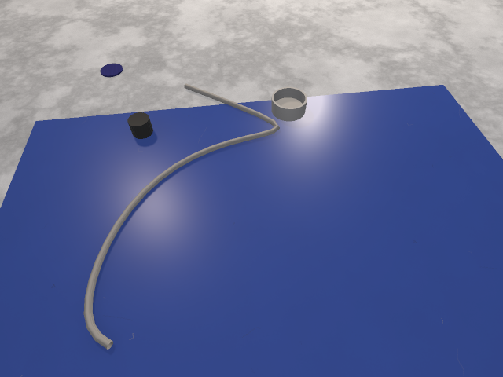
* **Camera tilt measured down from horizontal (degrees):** 53
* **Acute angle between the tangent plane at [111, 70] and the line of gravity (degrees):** 90
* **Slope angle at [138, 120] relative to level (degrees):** 0
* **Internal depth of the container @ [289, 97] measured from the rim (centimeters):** 1
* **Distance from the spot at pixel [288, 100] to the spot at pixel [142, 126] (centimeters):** 14
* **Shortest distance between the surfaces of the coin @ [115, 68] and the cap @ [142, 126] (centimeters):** 9
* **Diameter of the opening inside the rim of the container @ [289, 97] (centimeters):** 3
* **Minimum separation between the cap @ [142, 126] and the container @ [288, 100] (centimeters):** 11
